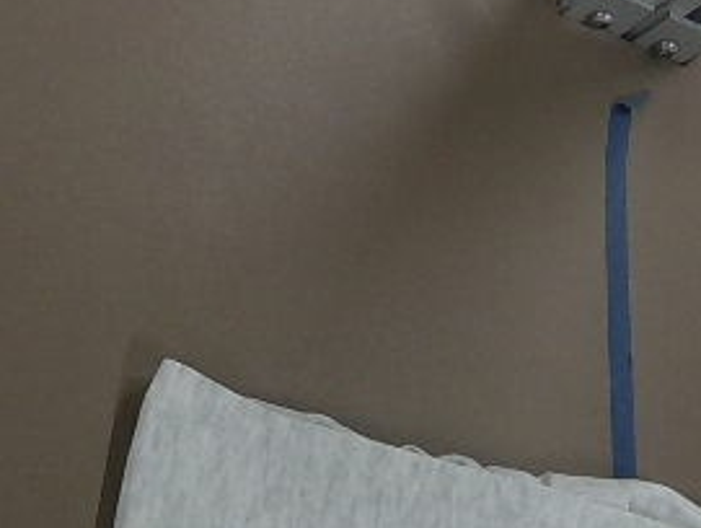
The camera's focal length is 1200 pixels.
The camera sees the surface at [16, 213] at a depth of 33.0 centimetres.
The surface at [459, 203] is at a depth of 41.4 centimetres.
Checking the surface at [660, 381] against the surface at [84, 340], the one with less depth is the surface at [84, 340].
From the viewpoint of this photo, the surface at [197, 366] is 34.3 centimetres away.
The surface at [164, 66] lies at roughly 37.2 centimetres from the camera.
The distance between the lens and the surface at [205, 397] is 33.8 centimetres.
